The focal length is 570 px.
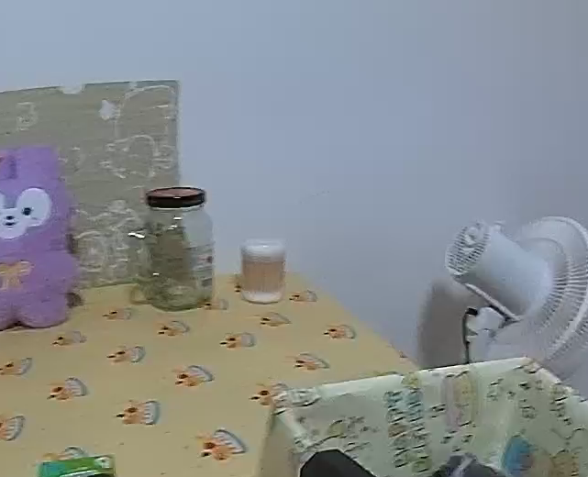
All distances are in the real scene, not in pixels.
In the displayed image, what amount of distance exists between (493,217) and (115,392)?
785 millimetres

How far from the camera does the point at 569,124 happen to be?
105.3cm

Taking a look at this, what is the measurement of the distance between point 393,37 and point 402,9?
0.172 ft

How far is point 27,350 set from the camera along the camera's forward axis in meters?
0.541

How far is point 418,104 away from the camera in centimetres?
89.4

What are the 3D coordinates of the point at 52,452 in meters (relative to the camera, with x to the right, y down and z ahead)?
(-0.182, 0.158, 0.377)

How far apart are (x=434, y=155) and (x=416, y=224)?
0.397 feet

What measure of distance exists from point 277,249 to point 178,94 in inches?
9.72

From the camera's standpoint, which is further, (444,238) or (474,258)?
(444,238)

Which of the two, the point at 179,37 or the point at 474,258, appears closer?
the point at 179,37

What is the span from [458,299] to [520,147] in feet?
1.035

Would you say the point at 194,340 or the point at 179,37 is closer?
the point at 194,340

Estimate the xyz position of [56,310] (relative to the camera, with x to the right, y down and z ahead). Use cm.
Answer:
(-27.3, 7.7, 61.0)

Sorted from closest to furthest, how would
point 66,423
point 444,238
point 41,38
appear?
point 66,423, point 41,38, point 444,238

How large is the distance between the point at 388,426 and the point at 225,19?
23.68 inches

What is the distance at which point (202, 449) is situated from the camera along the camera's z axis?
399mm

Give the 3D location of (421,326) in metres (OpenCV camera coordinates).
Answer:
(0.233, 0.150, 1.004)

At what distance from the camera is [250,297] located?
714 millimetres

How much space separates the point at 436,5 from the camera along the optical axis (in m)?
0.867

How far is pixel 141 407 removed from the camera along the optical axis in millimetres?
449

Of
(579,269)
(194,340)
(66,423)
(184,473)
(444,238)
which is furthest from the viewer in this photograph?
(444,238)

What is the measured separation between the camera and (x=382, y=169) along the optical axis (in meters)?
0.893

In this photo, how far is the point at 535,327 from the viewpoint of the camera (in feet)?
2.653
